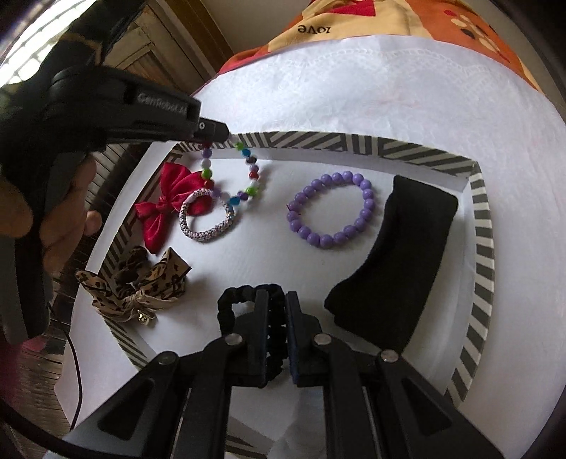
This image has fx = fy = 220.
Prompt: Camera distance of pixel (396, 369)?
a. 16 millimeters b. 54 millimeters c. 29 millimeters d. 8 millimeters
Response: b

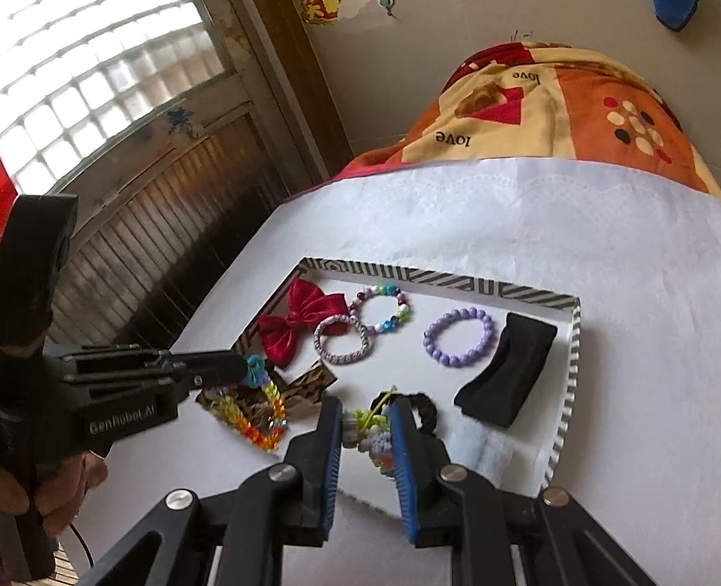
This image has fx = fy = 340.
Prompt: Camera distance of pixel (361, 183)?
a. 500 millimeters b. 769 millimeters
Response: a

